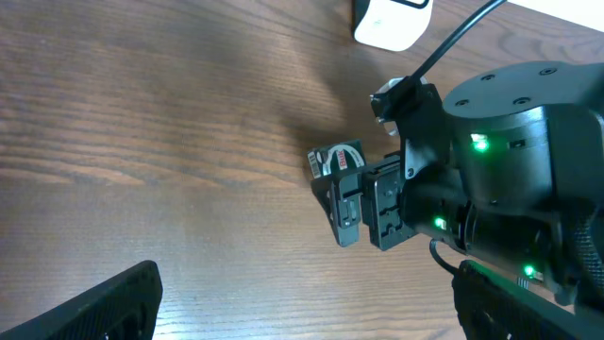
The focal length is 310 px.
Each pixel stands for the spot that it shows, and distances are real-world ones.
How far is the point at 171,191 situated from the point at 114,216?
5.5cm

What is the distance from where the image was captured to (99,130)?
0.295 m

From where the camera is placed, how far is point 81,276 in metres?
0.272

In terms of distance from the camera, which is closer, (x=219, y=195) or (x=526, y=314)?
(x=526, y=314)

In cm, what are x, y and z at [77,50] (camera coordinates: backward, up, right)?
(-30.0, 11.9, -22.5)

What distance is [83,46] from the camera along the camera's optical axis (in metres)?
0.302

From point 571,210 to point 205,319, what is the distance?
30.2cm

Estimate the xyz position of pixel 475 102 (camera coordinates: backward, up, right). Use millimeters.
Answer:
(-156, 35, 87)

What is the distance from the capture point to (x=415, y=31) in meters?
0.398

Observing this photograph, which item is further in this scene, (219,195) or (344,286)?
(344,286)

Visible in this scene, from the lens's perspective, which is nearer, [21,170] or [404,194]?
[404,194]

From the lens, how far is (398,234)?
0.837 feet

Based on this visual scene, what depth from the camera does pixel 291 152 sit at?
360 mm

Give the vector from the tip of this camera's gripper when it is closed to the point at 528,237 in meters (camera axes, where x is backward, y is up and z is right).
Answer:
(-0.069, -0.003, 0.122)

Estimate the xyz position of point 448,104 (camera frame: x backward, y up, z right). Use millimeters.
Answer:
(-166, 36, 78)

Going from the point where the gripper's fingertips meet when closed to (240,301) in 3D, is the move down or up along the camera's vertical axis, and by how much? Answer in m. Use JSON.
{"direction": "down", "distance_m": 0.101}

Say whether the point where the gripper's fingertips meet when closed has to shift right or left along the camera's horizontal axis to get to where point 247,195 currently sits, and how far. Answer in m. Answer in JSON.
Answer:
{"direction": "left", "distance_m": 0.061}

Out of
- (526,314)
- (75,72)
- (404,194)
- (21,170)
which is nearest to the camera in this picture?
(526,314)

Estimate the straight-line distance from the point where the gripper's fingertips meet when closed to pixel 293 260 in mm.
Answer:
254

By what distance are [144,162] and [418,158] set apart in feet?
0.843

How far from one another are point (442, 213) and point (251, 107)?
0.766 feet

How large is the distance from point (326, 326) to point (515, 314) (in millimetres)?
306

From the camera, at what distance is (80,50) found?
0.301m

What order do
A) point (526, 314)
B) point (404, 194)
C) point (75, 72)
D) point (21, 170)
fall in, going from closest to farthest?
point (526, 314) < point (404, 194) < point (21, 170) < point (75, 72)

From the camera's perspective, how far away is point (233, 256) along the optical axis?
319 millimetres

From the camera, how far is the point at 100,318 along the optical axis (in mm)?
67

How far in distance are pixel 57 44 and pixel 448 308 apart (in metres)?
0.537
